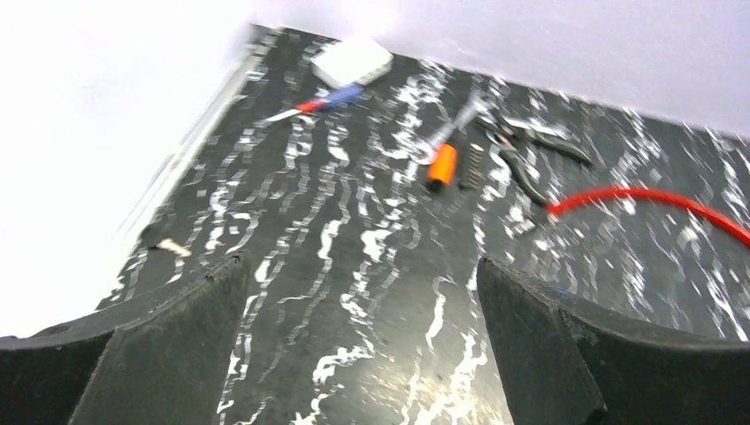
Query: In the direction the gripper is pointing, how far off is the key located at column 155, row 238? Answer in cm. Digits only.
Result: 17.7
Query: Left or right of the gripper: the key located at column 155, row 238?
Result: left
